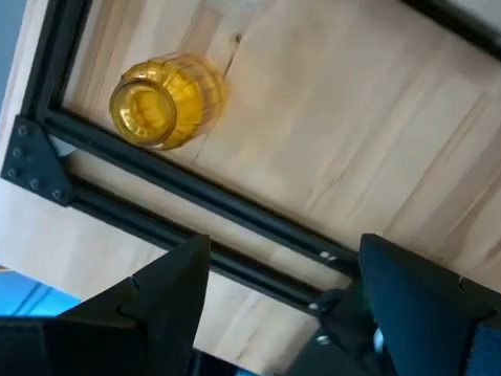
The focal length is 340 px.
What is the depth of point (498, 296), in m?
0.066
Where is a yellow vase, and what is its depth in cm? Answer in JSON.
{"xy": [169, 94], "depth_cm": 18.6}
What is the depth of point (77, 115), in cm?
28.7
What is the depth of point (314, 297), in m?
0.325
